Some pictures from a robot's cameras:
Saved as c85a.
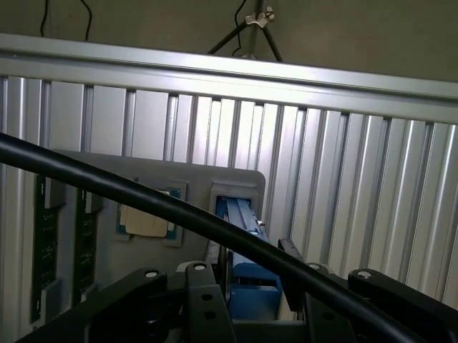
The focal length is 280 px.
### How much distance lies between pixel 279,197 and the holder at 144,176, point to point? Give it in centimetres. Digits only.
12.6

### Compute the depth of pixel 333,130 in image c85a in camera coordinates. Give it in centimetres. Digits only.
26.2

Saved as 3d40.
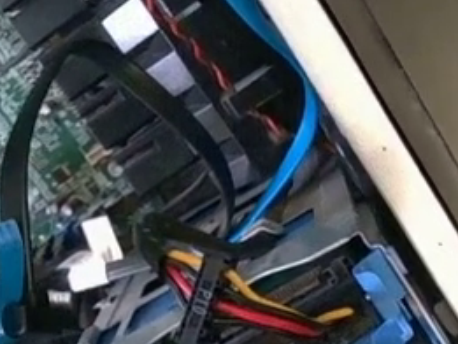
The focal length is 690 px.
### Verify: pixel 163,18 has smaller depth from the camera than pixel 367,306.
No.

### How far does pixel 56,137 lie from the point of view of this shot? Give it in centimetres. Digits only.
32.2

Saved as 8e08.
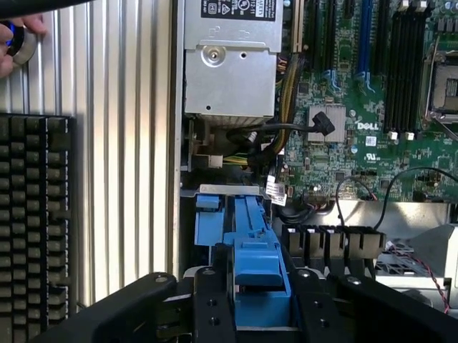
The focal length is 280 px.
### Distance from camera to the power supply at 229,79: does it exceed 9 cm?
Yes.

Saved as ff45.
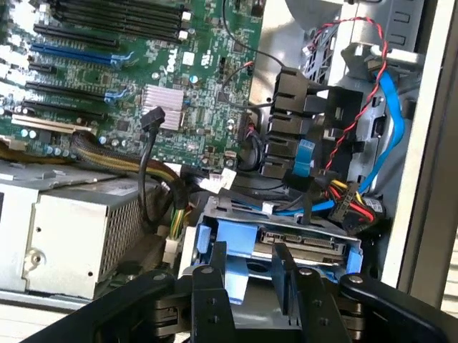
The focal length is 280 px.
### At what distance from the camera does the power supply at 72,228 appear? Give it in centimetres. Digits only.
18.0

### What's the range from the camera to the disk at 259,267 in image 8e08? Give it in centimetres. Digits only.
10.5

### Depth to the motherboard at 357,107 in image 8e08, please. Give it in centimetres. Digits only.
34.6

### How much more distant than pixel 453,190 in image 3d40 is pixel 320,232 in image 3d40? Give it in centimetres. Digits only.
3.5

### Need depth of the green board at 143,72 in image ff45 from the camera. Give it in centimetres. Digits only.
32.1

